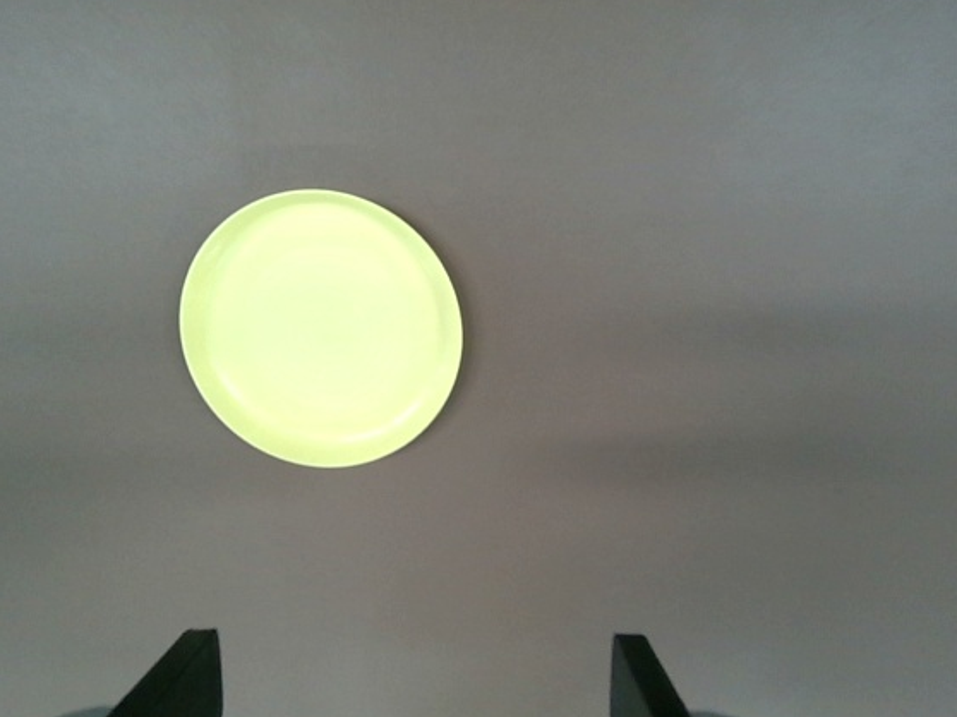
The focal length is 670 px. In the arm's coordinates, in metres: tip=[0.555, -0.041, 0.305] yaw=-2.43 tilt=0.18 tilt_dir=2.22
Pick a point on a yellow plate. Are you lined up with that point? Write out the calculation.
Yellow plate: at (323, 328)
Spot straight below the gripper: (451, 371)
Gap right in the picture ≈ -0.086 m
Gap up in the picture ≈ 0.029 m
Picture right, in the arm's axes = (cos(yaw), sin(yaw)) = (cos(-2.43), sin(-2.43)) = (-0.757, -0.653)
Picture up, in the arm's axes = (-sin(yaw), cos(yaw)) = (0.653, -0.757)
Move = gap right · picture right + gap up · picture up = -0.086 · (-0.757, -0.653) + 0.029 · (0.653, -0.757) = (0.084, 0.034) m
Target = tip + move = (0.555, -0.041) + (0.084, 0.034) = (0.639, -0.007) m
Length of the move = √(0.084² + 0.034²) = 0.091 m
Lined up (within 0.02 m)? 0.091 ≥ 0.02, so no
